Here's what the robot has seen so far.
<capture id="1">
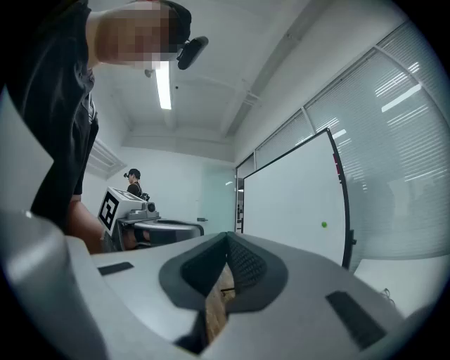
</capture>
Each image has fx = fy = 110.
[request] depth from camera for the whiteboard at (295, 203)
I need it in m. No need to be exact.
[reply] 0.7
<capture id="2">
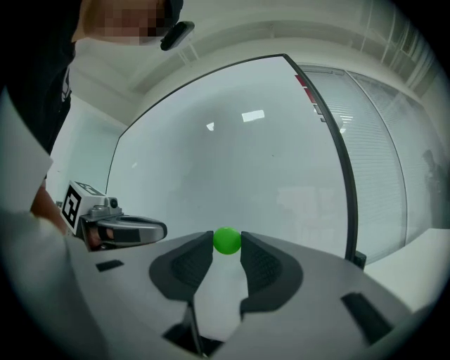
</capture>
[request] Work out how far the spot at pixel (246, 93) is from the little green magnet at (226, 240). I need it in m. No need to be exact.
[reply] 0.3
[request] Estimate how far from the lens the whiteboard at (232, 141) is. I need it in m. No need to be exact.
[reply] 0.2
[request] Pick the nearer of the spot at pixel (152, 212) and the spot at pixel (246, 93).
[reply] spot at pixel (246, 93)
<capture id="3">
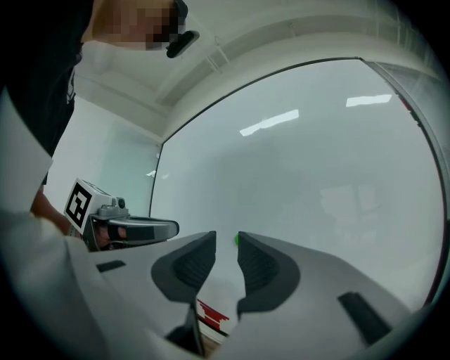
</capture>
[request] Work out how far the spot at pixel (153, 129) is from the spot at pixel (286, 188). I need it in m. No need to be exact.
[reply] 2.5
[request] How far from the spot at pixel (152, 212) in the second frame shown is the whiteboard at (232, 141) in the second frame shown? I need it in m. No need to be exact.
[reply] 0.3
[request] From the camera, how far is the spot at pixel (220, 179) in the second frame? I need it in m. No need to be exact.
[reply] 0.2
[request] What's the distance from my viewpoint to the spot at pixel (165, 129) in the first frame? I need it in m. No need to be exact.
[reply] 2.7
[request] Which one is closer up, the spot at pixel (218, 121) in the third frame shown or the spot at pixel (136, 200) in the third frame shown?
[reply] spot at pixel (218, 121) in the third frame shown
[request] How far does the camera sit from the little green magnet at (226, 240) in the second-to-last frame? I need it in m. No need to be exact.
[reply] 0.1
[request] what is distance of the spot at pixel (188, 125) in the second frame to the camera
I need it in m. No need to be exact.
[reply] 0.3
